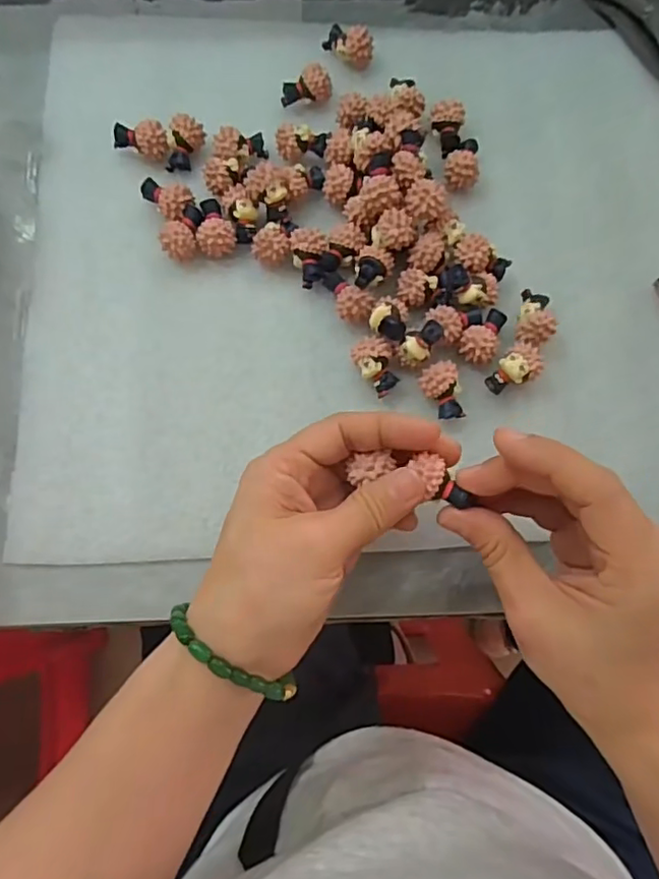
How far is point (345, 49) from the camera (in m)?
0.362
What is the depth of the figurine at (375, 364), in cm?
31.6
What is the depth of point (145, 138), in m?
0.344
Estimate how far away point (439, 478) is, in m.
0.240
